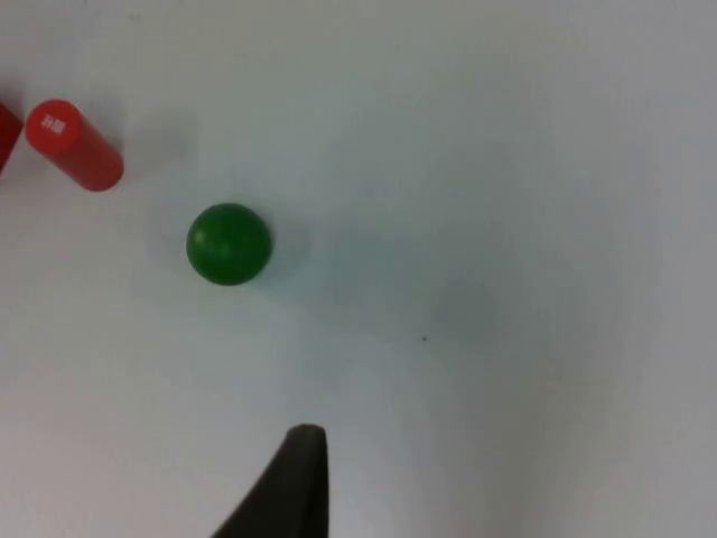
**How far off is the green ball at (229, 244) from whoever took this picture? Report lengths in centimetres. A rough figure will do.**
35 cm

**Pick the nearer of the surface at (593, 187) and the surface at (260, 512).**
the surface at (260, 512)

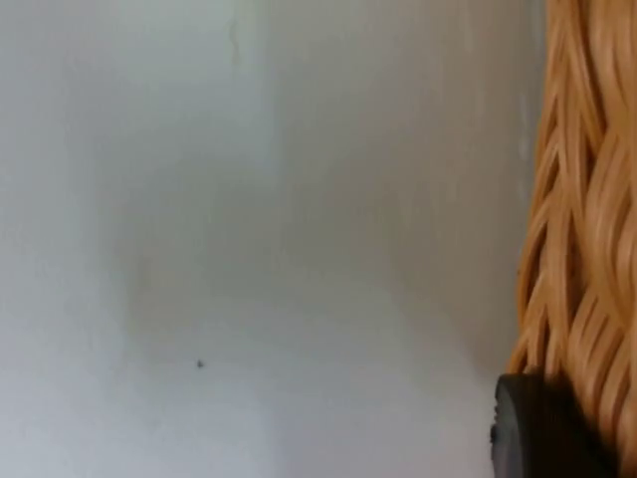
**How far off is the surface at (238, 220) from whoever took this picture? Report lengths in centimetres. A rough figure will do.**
12 cm

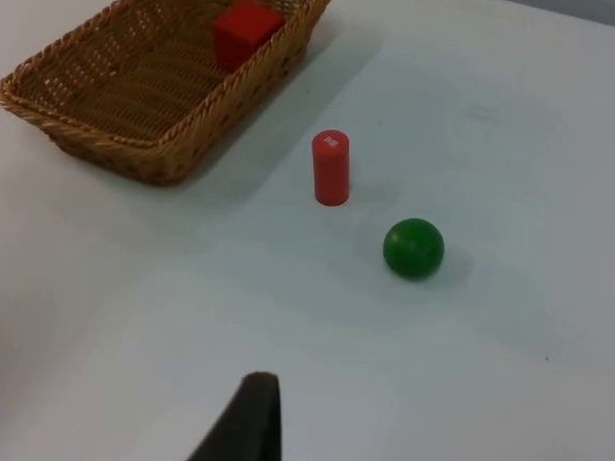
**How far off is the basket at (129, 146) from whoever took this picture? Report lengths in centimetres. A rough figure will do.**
49 cm

